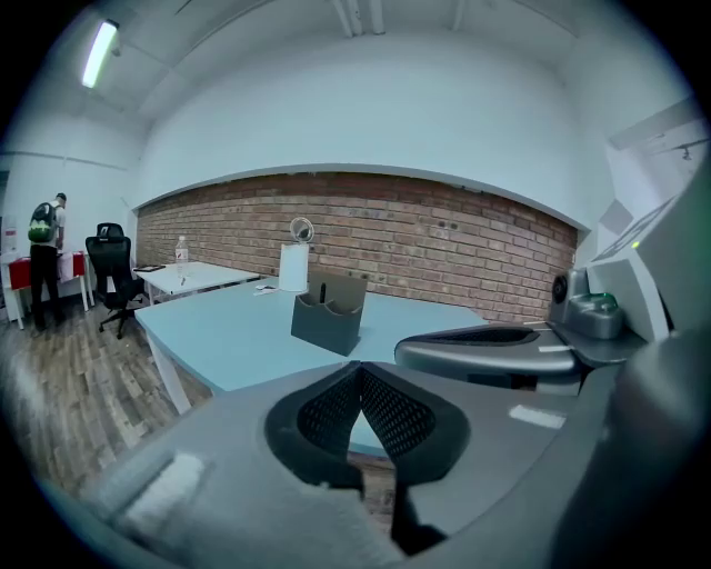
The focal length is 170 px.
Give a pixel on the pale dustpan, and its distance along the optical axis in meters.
Not in view

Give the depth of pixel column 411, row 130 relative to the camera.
Approximately 0.634m

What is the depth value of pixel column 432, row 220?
Approximately 0.806m

